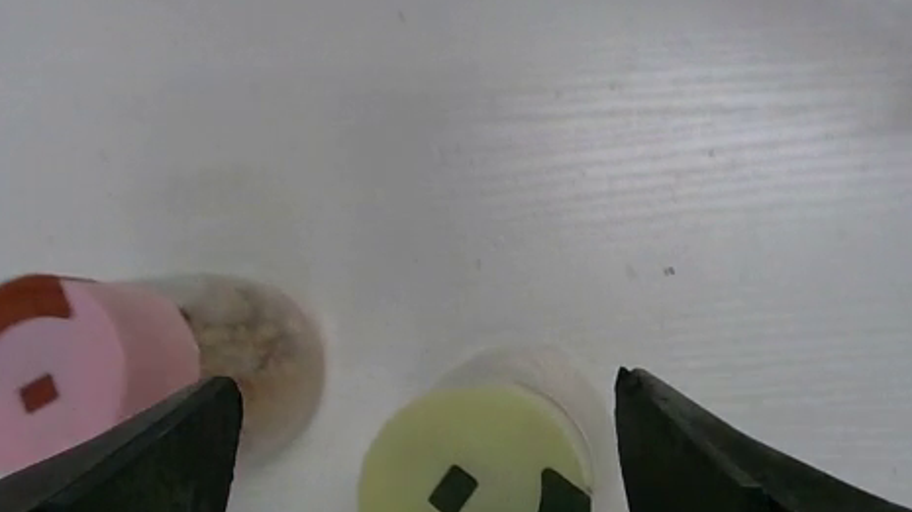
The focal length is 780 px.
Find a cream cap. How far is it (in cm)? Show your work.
Position in the image: (475, 499)
Opposite edges: (359, 502), (591, 502)
Size in the image = 591 - 359 = 232 px
Physical size ≈ 4.5 cm
Distance = focal length × physical size / size in the image = 780 × 4.5 / 232 = 15.1 cm
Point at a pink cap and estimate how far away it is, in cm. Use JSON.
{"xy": [67, 371], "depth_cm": 16.4}
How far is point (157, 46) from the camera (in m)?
0.287
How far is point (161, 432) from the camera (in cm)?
11.1
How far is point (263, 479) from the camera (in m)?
0.264
